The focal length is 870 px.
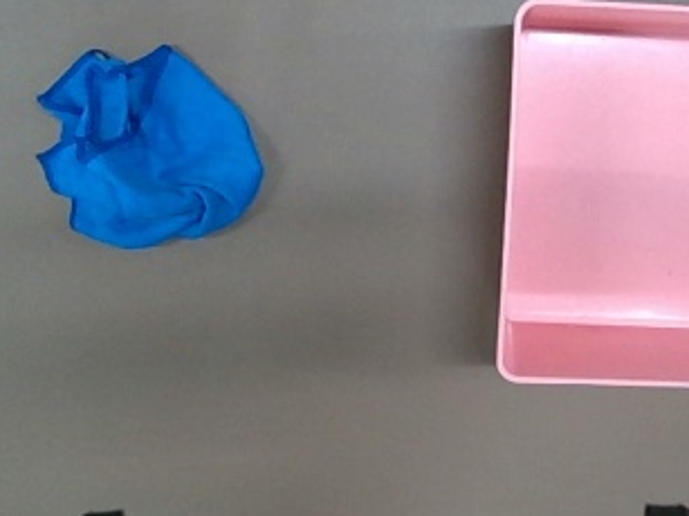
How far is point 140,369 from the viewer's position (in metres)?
0.69

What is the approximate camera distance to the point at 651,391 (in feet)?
2.13

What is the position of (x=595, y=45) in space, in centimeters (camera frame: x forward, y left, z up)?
(59.3, -17.8, 15.0)

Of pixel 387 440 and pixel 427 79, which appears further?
pixel 387 440

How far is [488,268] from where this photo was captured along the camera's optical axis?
2.104ft

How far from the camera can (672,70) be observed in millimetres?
590

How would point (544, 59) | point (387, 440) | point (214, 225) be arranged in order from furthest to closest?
point (387, 440), point (214, 225), point (544, 59)

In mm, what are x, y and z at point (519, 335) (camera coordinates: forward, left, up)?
(627, -128, -56)

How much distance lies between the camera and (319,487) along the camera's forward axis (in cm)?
69.8

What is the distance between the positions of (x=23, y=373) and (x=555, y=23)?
479 millimetres

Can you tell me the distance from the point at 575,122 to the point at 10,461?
509 mm

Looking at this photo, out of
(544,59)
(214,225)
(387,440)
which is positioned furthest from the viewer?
(387,440)

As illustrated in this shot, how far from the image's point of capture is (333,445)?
688 millimetres

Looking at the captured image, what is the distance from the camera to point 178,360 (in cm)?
68.7

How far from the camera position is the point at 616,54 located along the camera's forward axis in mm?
593

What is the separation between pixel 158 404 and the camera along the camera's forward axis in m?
0.70

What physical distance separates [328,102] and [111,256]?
0.20 m

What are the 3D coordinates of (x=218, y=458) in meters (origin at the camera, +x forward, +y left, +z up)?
(0.701, 0.096, -0.156)

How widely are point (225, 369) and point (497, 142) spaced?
26.9 centimetres

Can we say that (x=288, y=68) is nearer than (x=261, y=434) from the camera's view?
Yes

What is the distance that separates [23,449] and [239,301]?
0.21 meters

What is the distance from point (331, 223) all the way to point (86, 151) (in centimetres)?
17.8
